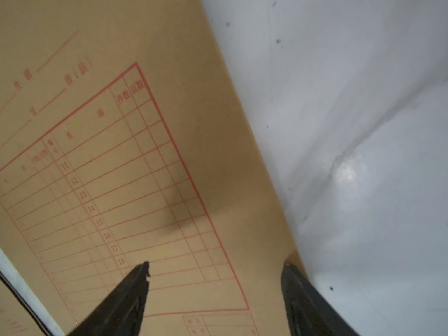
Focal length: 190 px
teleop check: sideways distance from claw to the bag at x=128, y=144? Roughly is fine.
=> 5cm to the left to line up with the bag at x=128, y=144.
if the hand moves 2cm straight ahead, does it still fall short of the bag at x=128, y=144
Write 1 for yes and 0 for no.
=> 1
